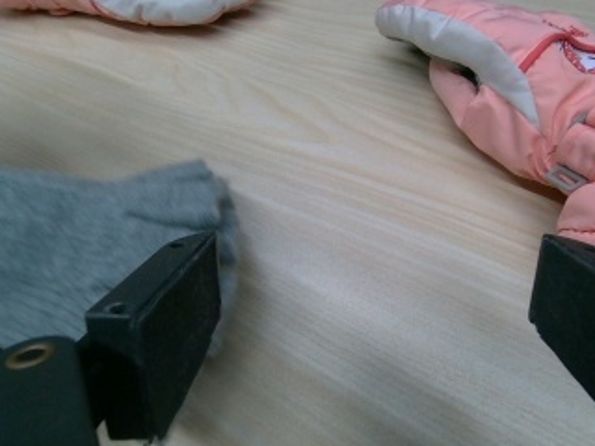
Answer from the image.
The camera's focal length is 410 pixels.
The range from the camera to the spot at <571, 420> is 0.118 m.
From the lens, the pink padded mitten at pixel <594, 119> is about 0.137 m away.
The actual distance between the spot at <99, 127> and the pink padded mitten at pixel <594, 119> is close to 0.235 m.
The z-distance from the camera to the spot at <443, 290> is 0.150 m.
